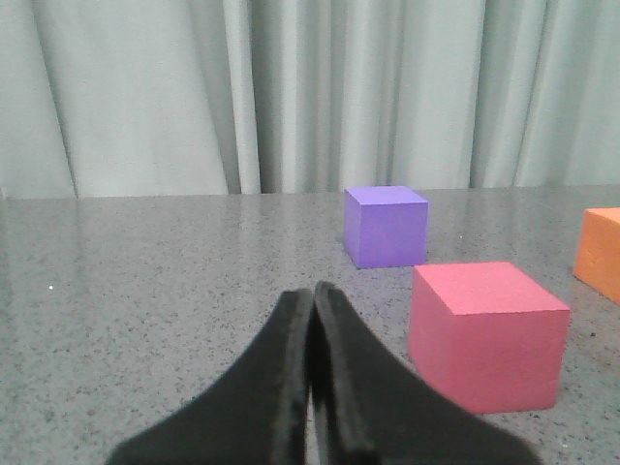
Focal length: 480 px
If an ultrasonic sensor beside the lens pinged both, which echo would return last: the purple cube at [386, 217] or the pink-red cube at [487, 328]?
The purple cube.
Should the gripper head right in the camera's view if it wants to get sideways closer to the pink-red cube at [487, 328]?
Yes.
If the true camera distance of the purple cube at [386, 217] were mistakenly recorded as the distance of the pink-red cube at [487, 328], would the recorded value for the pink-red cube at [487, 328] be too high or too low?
Too high.
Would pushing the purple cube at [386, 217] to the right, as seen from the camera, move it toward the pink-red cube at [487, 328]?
Yes.
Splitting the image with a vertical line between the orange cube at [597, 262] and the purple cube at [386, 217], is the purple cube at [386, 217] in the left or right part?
Left.
